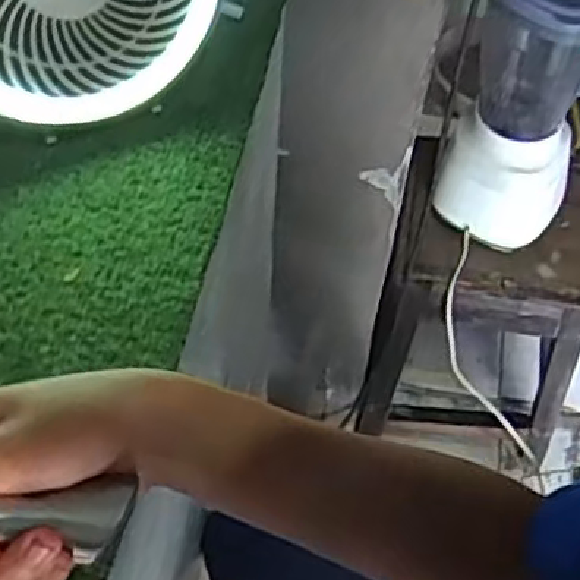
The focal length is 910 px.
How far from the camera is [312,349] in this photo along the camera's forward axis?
4.408 feet

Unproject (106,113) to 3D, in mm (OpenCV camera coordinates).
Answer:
(-111, -107, 562)

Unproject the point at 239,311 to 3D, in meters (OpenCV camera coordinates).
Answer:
(-0.070, 0.030, 1.275)

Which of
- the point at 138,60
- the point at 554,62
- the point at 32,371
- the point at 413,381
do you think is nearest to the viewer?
the point at 32,371

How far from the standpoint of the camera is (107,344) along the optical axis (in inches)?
19.23

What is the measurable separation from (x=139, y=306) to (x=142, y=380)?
13.7 cm

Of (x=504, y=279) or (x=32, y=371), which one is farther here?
(x=504, y=279)

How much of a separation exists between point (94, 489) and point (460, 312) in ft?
3.02

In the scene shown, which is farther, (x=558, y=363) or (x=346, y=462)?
(x=558, y=363)

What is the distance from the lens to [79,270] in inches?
20.23

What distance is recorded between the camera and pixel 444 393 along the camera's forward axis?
5.315 ft

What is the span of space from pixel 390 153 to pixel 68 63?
0.59 meters

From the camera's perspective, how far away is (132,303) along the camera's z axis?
0.50 metres

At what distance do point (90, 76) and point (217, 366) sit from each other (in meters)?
0.82

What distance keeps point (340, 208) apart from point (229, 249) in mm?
157

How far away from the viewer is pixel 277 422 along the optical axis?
1.307 feet

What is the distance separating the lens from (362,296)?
1.27m

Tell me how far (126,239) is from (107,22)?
0.12 m

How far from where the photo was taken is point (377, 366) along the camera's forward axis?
4.528 ft

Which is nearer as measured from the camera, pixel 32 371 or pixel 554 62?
pixel 32 371

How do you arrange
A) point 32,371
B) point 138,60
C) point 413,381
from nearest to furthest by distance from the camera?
point 32,371 < point 138,60 < point 413,381

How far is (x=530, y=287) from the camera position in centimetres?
120.9

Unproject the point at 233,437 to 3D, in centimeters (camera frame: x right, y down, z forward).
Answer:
(-2.4, 6.3, 38.9)
